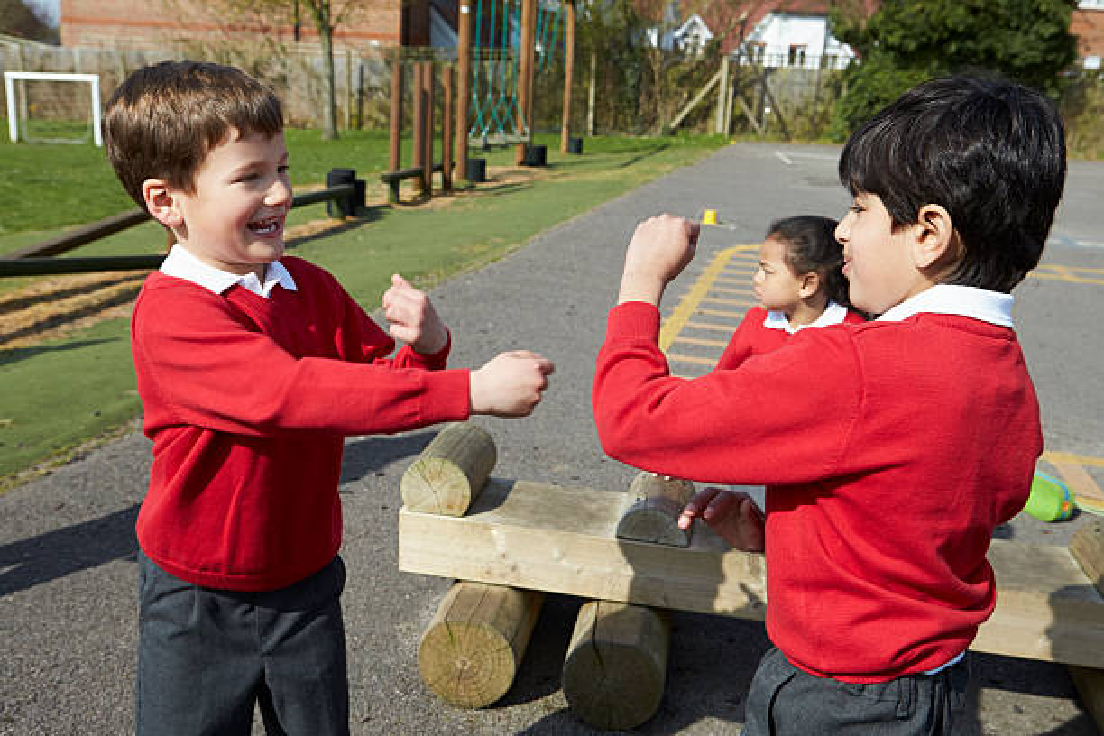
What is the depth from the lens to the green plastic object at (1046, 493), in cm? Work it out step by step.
Opposite edges: (1028, 498), (1076, 513)
True size across the view ~ 25.1 cm
Apparent size = sqrt((1076 - 1028)**2 + (513 - 498)**2) = 50 px
Focal length ~ 930 px
Depth = focal length * true size / apparent size = 930 * 25.1 / 50 = 466.9 cm
